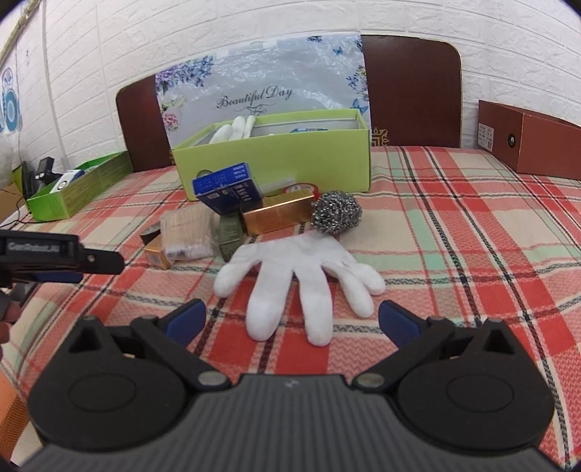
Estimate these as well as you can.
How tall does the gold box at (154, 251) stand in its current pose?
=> ~20 mm.
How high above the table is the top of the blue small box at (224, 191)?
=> ~81 mm.
